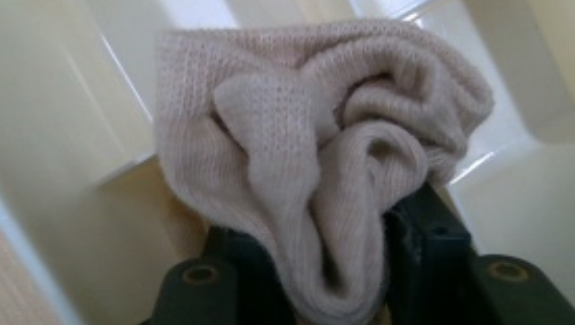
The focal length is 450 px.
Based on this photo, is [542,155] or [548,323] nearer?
[548,323]

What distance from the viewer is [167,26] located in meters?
0.138

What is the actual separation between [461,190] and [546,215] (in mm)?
31

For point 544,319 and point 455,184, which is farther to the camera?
point 455,184

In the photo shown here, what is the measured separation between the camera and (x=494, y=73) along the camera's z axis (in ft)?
0.475

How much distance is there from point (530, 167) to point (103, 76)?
0.139 metres

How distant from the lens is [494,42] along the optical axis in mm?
144

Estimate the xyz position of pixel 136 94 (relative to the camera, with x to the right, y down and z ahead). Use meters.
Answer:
(-0.046, -0.021, 0.138)

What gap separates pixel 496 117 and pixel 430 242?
0.092 m

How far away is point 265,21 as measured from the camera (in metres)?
0.139

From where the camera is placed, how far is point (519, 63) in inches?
5.70

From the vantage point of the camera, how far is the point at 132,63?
138mm

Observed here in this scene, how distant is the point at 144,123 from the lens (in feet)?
0.458

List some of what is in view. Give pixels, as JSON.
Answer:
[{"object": "bunched beige knitted cloth", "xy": [313, 115]}]

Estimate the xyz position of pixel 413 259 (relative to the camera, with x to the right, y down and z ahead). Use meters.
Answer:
(0.020, 0.016, 0.072)

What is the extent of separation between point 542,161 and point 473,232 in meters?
0.032

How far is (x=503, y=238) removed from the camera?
0.491ft

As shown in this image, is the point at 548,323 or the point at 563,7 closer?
the point at 548,323
